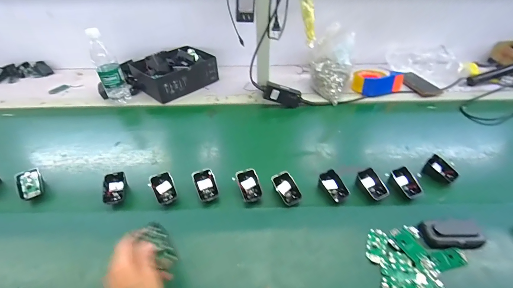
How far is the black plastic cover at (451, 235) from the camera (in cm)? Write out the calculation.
Opposite edges: (420, 234), (483, 234)
Real size ≈ 11.6 cm
Size in the image = 483 - 420 = 63 px
Focal length ≈ 260 px
Distance = focal length · real size / size in the image = 260 · 11.6 / 63 = 47.9 cm
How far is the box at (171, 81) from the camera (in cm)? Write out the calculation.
Opposite edges: (136, 86), (216, 60)
Real size ≈ 29.7 cm
Size in the image = √((216 - 136)² + (86 - 60)²) = 84 px
Distance = focal length · real size / size in the image = 260 · 29.7 / 84 = 91.9 cm
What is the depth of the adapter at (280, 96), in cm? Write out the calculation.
Opposite edges: (264, 89), (301, 101)
Real size ≈ 11.9 cm
Size in the image = √((301 - 264)² + (101 - 89)²) = 39 px
Distance = focal length · real size / size in the image = 260 · 11.9 / 39 = 79.3 cm
